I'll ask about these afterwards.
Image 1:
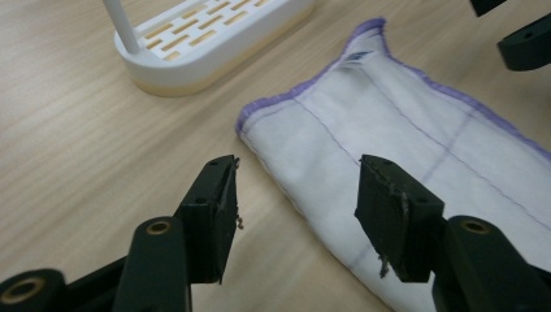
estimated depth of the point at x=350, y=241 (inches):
5
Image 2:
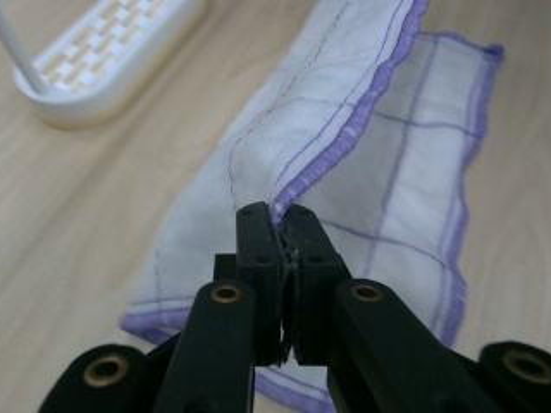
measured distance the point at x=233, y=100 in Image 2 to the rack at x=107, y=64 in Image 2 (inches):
3
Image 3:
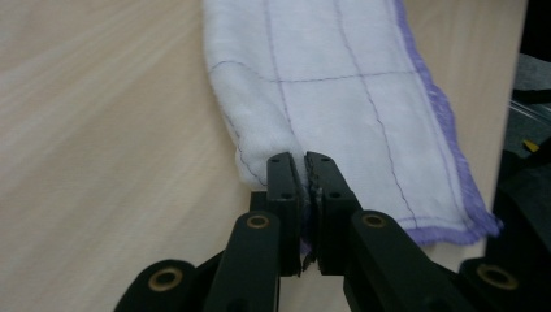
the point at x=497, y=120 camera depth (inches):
7
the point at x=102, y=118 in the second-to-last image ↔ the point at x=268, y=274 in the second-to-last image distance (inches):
8
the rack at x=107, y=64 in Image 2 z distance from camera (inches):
9
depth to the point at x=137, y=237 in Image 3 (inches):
4
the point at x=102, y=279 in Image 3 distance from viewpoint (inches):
4
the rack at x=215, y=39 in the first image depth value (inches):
7
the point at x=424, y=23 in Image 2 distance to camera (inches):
12
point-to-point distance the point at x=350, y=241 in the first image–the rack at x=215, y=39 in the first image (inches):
5
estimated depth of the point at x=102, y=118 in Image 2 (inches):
9
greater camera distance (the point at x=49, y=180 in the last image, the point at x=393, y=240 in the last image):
point at x=49, y=180 in the last image
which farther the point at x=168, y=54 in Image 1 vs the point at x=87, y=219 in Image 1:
point at x=168, y=54 in Image 1
